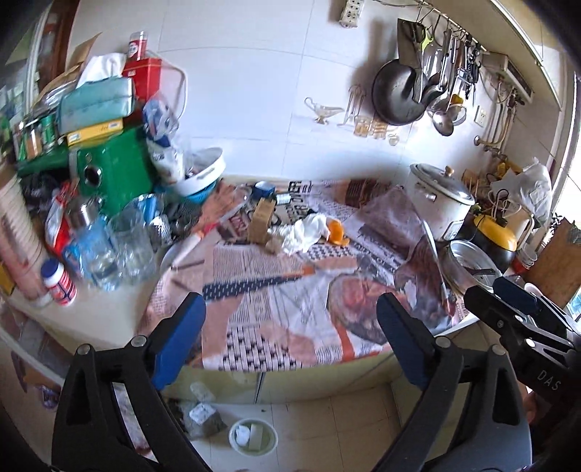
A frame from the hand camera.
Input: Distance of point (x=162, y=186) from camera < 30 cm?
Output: no
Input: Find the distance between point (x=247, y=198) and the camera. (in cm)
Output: 64.6 cm from the camera.
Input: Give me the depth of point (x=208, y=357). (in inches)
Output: Looks like 11.5 in.
